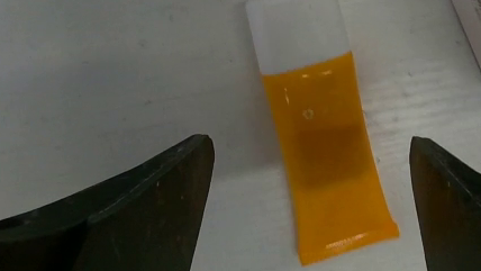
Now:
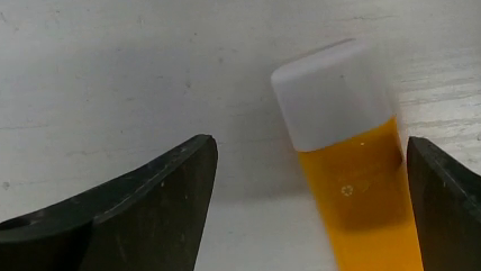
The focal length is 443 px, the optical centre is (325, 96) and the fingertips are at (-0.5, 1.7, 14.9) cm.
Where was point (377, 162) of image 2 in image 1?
[336, 90]
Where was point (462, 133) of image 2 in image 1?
[396, 70]
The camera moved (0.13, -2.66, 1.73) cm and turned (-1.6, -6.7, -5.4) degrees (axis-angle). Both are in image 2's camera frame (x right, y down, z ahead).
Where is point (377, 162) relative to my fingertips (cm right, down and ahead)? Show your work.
Same point in image 1: (336, 90)
Lens distortion: small
Corrected for the turn = (336, 90) rotated by (1.6, 6.7, 5.4) degrees = (389, 81)
Disparity in y = 81 − 162 = -81 px
Pixels from centre = 81 − 96 = -15 px
Depth = (focal length × move down − pixels from centre × move ahead) / disparity = (443 × (-2.66) − (-15) × 1.73) / (-81) = (-1178.38 − (-25.95)) / (-81) = -1152.43 / (-81) = 14.2 cm
Right of the camera = (x − centre x) × depth / focal length = (377 − 325) × 14.2 / 443 = 1.7 cm
Down from the camera = (y − centre y) × depth / focal length = (162 − 96) × 14.2 / 443 = 2.1 cm
Offset = (right, down, depth) − fingertips = (1.7, 2.1, 14.2) − (-0.5, 1.7, 14.9) = (2.2, 0.4, -0.7) cm
Between the fingers? maybe
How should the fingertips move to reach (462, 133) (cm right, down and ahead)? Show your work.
Same point in image 1: (396, 70)
Lens distortion: small
Corrected for the turn = (396, 70) rotated by (1.6, 6.7, 5.4) degrees = (453, 66)
Disparity in y = 66 − 133 = -67 px
Pixels from centre = 66 − 96 = -30 px
Depth = (focal length × move down − pixels from centre × move ahead) / disparity = (443 × (-2.66) − (-30) × 1.73) / (-67) = (-1178.38 − (-51.9)) / (-67) = -1126.48 / (-67) = 16.8 cm
Right of the camera = (x − centre x) × depth / focal length = (462 − 325) × 16.8 / 443 = 5.2 cm
Down from the camera = (y − centre y) × depth / focal length = (133 − 96) × 16.8 / 443 = 1.4 cm
Offset = (right, down, depth) − fingertips = (5.2, 1.4, 16.8) − (-0.5, 1.7, 14.9) = (5.7, -0.3, 1.9) cm
Between the fingers? no
